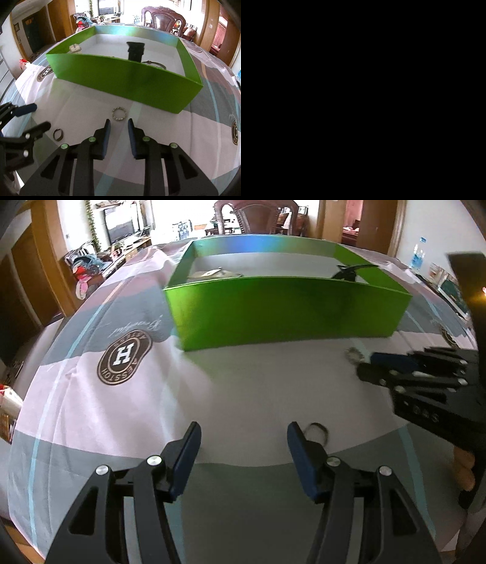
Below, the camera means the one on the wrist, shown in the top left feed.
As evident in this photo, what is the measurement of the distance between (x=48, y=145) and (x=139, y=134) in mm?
146

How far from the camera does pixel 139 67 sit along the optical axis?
0.312 feet

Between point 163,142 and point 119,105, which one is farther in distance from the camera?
point 119,105

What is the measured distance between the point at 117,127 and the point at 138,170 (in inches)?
2.74

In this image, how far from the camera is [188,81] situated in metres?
0.081

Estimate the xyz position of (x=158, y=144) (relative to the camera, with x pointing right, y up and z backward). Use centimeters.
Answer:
(3.4, -4.0, -6.8)

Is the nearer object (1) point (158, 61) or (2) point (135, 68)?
(2) point (135, 68)

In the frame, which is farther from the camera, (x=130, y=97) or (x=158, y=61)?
(x=158, y=61)

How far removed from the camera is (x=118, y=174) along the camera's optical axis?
90 mm

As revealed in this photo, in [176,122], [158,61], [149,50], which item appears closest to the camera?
[176,122]

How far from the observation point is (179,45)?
0.178m

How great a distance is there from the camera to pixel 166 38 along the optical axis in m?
0.203

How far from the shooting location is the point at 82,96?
0.160 m

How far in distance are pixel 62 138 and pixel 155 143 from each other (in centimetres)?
13.0

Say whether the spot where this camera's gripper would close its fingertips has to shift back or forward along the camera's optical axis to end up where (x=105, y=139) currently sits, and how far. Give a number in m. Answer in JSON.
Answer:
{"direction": "back", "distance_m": 0.049}

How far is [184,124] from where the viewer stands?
0.411ft

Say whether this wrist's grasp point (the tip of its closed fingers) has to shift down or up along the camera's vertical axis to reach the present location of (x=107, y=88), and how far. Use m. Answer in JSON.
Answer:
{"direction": "up", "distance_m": 0.052}

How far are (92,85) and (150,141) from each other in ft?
0.427

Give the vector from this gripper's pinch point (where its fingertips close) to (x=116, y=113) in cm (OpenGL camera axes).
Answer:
(-0.5, 1.3, -1.3)

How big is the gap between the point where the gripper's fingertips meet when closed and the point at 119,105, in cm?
3.2

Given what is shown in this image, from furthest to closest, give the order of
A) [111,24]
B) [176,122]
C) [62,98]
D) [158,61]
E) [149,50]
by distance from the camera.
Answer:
[111,24] > [149,50] > [158,61] > [62,98] > [176,122]

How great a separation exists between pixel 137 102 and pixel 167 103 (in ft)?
0.159

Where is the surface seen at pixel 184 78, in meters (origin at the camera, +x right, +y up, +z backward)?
(0.071, 0.022, -0.081)

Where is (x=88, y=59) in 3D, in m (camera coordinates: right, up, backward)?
(-0.041, 0.052, -0.111)

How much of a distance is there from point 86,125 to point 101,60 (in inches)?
3.68

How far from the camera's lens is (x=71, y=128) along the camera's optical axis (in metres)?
0.126

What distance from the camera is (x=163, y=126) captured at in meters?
0.127
